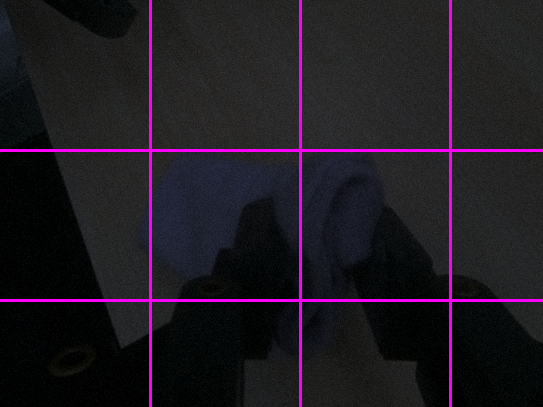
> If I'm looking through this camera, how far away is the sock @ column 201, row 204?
It's about 11.1 cm away.
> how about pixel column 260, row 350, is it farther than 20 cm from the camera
no
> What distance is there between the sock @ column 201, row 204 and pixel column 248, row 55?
That's roughly 9.8 cm.
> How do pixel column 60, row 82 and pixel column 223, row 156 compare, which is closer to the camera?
Pixel column 223, row 156 is the nearer one.
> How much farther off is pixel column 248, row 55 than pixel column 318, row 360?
Close to 4.8 cm.
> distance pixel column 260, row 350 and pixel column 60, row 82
The distance is about 18.8 cm.
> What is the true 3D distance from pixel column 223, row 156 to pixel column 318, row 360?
That's roughly 7.8 cm.
